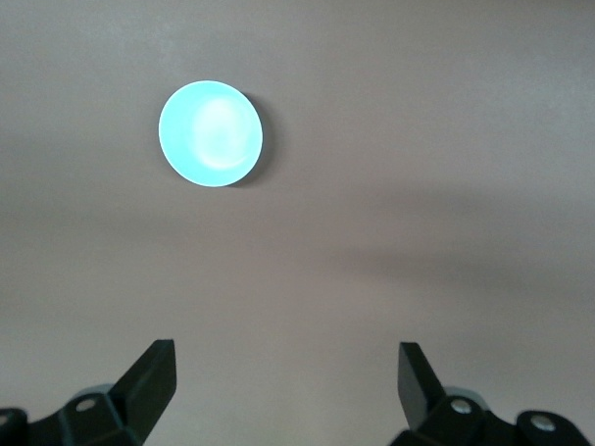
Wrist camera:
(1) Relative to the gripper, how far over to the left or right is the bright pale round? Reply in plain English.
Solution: Close to 11.7 cm to the left.
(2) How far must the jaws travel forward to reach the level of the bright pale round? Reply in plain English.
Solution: 32.1 cm ahead.
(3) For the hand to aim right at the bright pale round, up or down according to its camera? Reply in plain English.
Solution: That's a move up.
